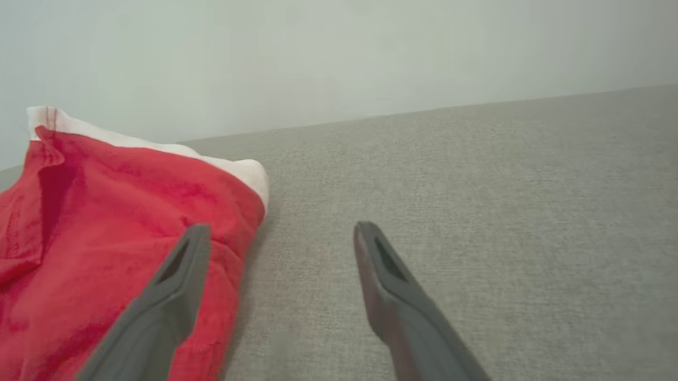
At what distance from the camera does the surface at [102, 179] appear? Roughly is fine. It's roughly 198 millimetres from the lens.
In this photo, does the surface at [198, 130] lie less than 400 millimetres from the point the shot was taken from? No
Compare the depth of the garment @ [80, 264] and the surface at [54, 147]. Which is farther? The farther one is the surface at [54, 147].
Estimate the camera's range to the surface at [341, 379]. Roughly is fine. 150 millimetres, roughly.
